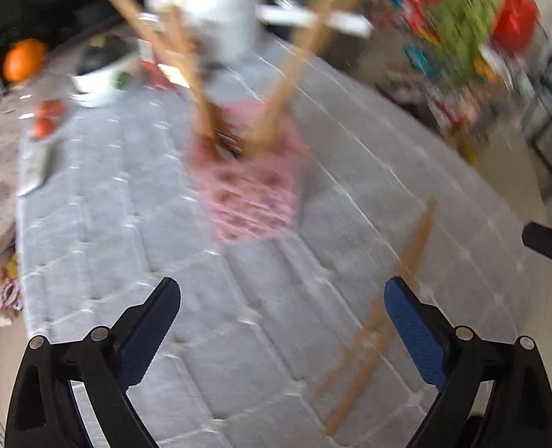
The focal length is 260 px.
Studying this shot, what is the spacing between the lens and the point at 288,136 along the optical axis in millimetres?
178

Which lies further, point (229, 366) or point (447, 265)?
point (447, 265)

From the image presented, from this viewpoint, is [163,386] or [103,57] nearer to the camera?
[163,386]

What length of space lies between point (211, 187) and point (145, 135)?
218 millimetres

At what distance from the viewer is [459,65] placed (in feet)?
0.97

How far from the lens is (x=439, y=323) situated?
7.0 cm

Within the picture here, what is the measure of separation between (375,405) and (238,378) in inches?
4.31

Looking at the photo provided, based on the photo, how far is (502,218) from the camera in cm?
24.4

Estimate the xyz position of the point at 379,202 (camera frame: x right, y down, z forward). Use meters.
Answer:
(0.110, -0.022, 0.259)

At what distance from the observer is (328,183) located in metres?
0.27

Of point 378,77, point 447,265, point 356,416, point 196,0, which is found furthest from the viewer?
point 378,77

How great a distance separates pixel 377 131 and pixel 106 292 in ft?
1.24

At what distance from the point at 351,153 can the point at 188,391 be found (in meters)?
0.30

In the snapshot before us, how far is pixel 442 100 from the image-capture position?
42.0cm

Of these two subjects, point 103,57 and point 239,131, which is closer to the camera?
point 239,131

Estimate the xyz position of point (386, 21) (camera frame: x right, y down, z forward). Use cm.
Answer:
(101.5, -186.6, 167.4)

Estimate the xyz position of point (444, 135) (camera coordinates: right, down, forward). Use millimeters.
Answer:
(378, -195, 464)

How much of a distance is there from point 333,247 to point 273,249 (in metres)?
0.06

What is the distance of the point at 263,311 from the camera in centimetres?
20.2

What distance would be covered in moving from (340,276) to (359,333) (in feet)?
0.17

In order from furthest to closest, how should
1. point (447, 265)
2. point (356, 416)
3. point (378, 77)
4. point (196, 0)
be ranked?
point (378, 77) → point (196, 0) → point (447, 265) → point (356, 416)

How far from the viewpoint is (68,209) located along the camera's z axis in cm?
24.1

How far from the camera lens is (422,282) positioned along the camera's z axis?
0.21 meters
